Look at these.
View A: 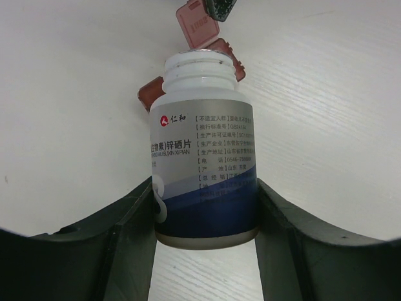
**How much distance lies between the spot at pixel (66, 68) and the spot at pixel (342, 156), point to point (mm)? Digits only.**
266

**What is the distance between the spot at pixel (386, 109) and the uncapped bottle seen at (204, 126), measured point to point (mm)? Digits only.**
210

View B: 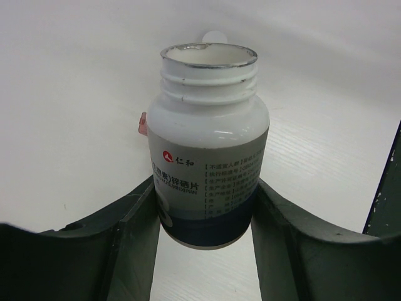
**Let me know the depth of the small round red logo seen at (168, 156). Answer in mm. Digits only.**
88

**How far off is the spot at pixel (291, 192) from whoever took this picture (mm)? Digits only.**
338

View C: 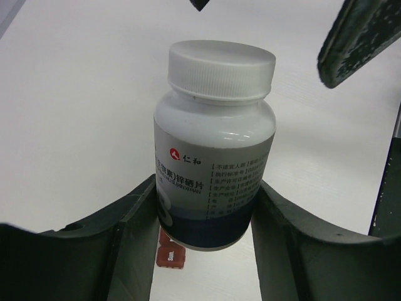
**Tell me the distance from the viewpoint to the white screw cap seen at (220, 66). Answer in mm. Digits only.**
73

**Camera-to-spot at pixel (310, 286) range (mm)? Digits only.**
64

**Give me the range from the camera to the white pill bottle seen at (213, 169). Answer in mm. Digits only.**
87

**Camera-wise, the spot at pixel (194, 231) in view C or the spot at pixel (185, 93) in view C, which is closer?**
spot at pixel (185, 93) in view C

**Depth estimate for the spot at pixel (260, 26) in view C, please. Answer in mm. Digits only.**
449

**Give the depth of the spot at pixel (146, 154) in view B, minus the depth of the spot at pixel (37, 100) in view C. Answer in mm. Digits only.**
-65

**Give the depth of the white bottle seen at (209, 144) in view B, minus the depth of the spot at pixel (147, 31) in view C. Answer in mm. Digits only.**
-364

